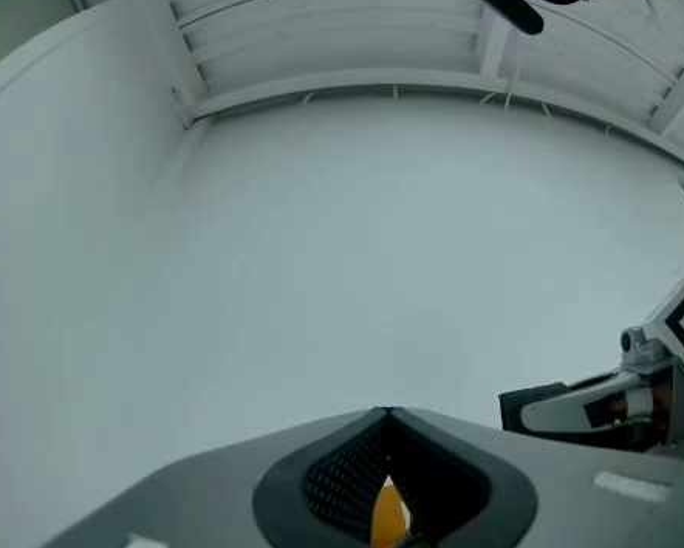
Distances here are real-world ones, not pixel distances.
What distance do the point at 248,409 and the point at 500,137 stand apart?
1.639 m

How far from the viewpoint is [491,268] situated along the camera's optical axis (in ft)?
2.268

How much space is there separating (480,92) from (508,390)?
1.680 metres

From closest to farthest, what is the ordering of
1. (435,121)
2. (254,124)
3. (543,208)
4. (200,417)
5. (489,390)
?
1. (489,390)
2. (200,417)
3. (543,208)
4. (435,121)
5. (254,124)

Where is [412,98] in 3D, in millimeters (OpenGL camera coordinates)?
(383, 1080, -1217)

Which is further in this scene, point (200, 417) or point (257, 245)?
point (257, 245)

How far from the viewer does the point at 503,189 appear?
2.747ft

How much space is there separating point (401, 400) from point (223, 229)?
90.4 centimetres

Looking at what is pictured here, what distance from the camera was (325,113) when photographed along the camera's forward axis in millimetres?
1225

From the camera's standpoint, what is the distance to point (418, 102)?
1188 mm

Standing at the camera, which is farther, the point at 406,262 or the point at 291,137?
the point at 291,137

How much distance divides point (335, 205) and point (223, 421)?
2.726 ft

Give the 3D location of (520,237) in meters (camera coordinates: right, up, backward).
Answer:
(0.664, 0.156, -0.726)

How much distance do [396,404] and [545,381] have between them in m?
0.467

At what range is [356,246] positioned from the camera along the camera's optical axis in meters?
0.805

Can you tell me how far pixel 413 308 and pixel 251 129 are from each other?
4.444ft

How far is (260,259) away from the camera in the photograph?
0.835 metres

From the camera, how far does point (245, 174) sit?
3.516 feet

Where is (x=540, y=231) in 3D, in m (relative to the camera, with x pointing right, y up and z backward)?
(0.775, 0.193, -0.725)

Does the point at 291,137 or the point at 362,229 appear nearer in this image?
the point at 362,229

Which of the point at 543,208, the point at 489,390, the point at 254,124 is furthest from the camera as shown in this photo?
the point at 254,124

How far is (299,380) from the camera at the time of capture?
2.072 ft

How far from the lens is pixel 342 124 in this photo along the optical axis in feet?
3.779
